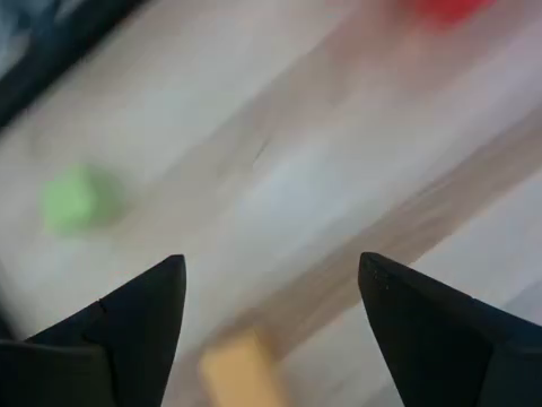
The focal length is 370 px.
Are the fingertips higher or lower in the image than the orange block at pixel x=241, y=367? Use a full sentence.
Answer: The fingertips are higher in the image.
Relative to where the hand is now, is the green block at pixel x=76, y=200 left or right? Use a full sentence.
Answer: The side of the gripper that the green block at pixel x=76, y=200 is on is the left.
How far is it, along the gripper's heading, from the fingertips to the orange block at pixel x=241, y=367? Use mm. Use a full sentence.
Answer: The forward offset of the orange block at pixel x=241, y=367 from the gripper's fingertips along the gripper's axis is 46 mm.
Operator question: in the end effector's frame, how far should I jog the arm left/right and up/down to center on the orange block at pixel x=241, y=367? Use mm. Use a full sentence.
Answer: To center the orange block at pixel x=241, y=367 on the tool axis, the gripper moves 9 mm to the left and 81 mm down.
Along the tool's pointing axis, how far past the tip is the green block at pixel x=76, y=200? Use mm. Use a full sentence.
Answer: Along the gripper's pointing direction, the green block at pixel x=76, y=200 lies ahead of the fingertips by 92 mm.
